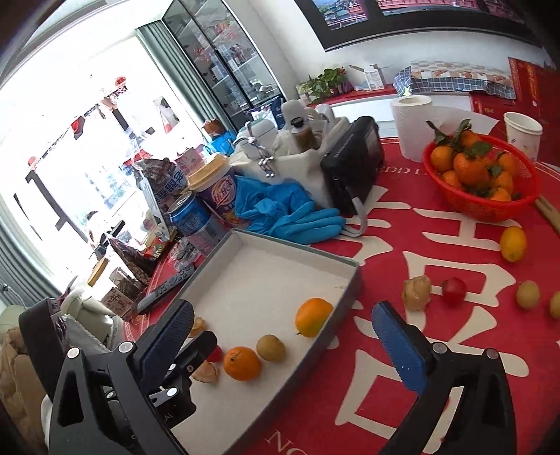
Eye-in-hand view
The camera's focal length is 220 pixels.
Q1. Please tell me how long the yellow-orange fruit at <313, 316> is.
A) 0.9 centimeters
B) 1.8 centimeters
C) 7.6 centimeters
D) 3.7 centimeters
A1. D

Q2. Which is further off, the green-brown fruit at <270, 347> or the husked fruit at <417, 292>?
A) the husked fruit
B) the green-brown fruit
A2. B

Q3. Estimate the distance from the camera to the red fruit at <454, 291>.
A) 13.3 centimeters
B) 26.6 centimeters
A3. A

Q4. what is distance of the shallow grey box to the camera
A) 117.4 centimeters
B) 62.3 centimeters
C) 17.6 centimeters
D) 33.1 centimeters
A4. C

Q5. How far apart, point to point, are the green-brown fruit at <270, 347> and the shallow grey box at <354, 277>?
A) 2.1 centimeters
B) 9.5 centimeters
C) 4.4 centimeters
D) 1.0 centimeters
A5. B

